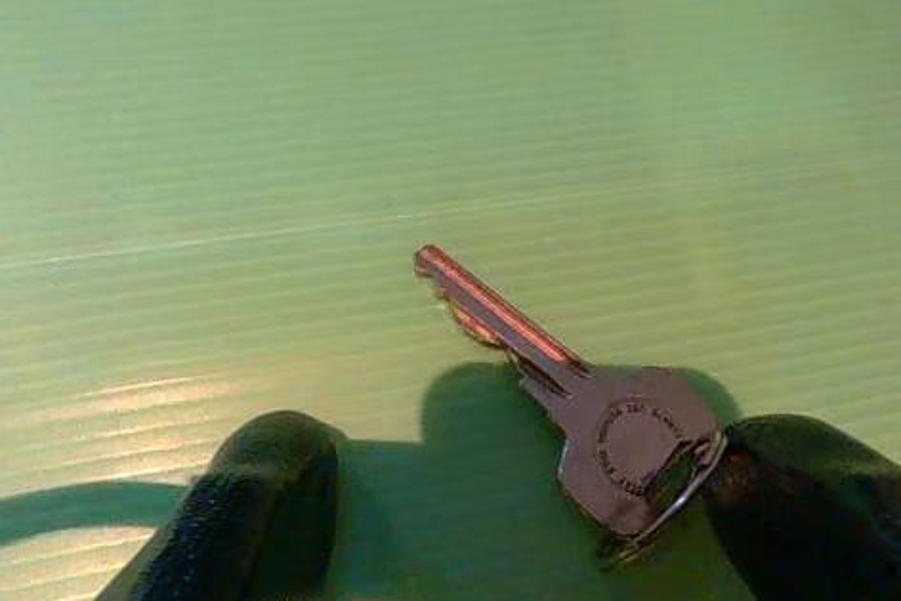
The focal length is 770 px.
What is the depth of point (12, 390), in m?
0.11
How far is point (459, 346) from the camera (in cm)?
11.9
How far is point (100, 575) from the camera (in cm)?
10.2
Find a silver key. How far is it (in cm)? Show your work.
Position in the image: (646, 441)
Edges: (436, 247), (688, 499)
Apparent size = sqrt((688 - 436)^2 + (499 - 247)^2) = 356 px
Physical size ≈ 5.3 cm
Depth = focal length * physical size / apparent size = 770 * 5.3 / 356 = 11.5 cm
